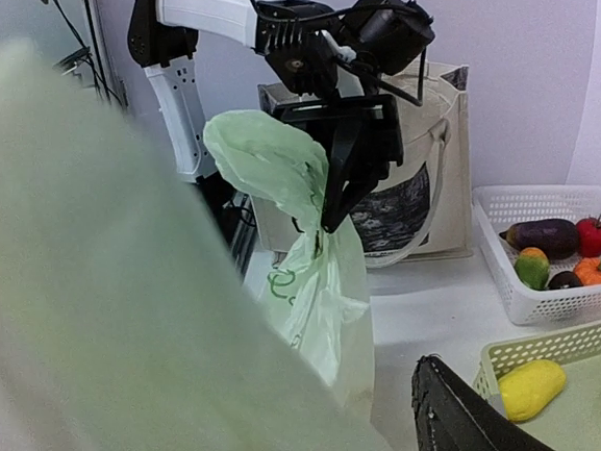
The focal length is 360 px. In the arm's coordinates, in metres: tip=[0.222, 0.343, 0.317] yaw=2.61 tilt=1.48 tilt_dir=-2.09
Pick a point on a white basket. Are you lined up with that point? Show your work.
White basket: at (544, 300)
Going straight down, the gripper lands: below the image
Error right in the image ~ 0.308 m
Error up in the image ~ 0.184 m
Image right, in the arm's axes = (cos(yaw), sin(yaw)) = (cos(2.61), sin(2.61)) = (-0.862, 0.507)
Image up, in the arm's axes = (-sin(yaw), cos(yaw)) = (-0.507, -0.862)
Move = error right * image right + error up * image up = 0.308 * (-0.862, 0.507) + 0.184 * (-0.507, -0.862) = (-0.359, -0.002) m
Target = tip + move = (0.222, 0.343) + (-0.359, -0.002) = (-0.137, 0.341) m
Distance to move = sqrt((-0.359)**2 + (-0.002)**2) = 0.359 m
Lined up (within 0.02 m)? 0.359 >= 0.02, so no
